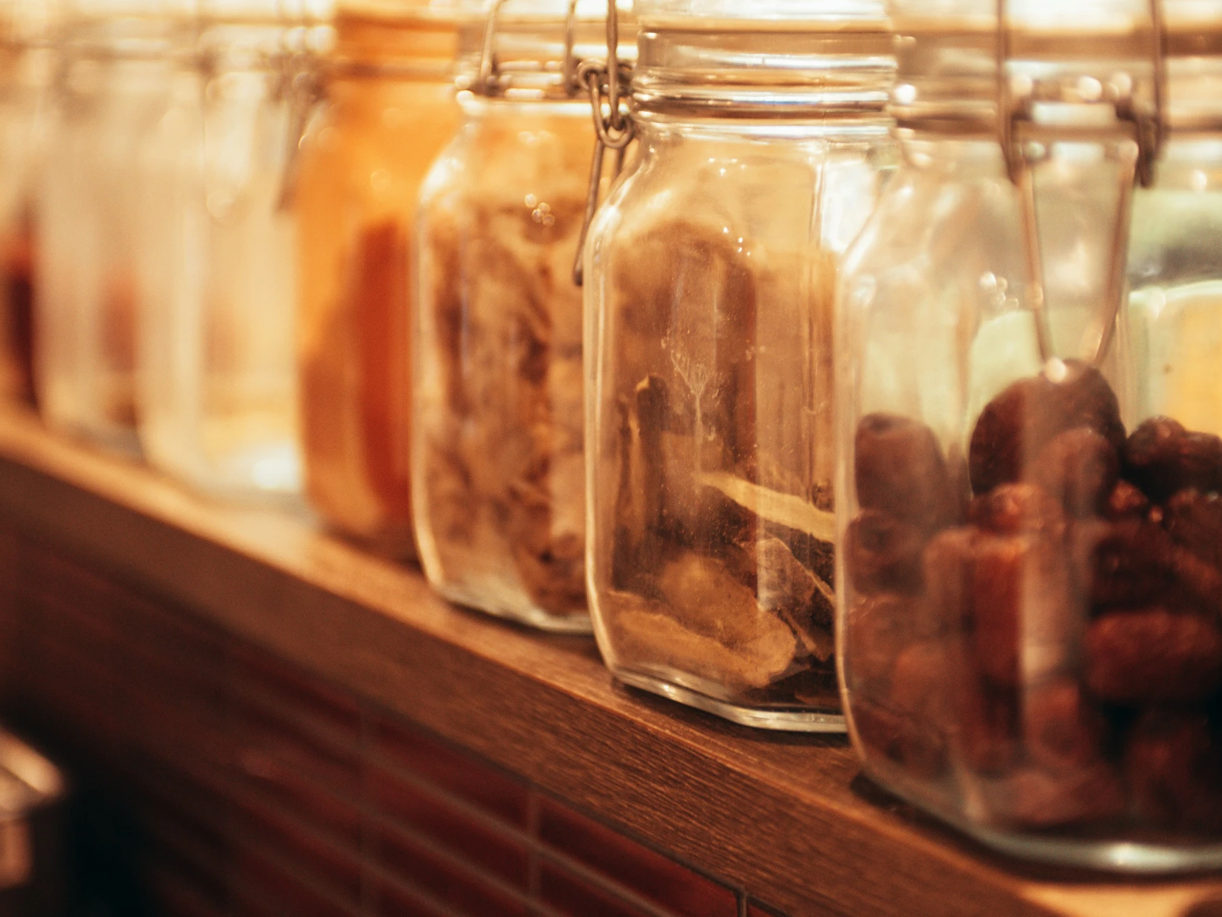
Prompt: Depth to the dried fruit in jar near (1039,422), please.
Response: 20.9 inches

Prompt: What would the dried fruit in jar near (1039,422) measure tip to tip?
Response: 1.2 inches

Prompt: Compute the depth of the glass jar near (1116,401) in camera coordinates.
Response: 21.4 inches

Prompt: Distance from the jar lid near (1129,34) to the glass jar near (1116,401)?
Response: 2.8 inches

